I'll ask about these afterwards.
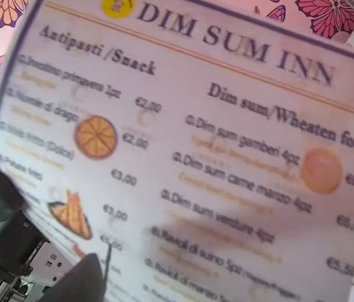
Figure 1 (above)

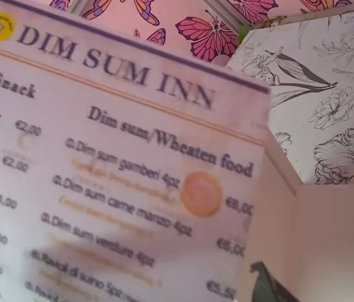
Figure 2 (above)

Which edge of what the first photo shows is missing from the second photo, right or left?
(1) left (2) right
(1)

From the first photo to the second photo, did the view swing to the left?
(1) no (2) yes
(1)

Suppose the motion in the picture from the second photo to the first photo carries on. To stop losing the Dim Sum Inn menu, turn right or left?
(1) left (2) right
(2)

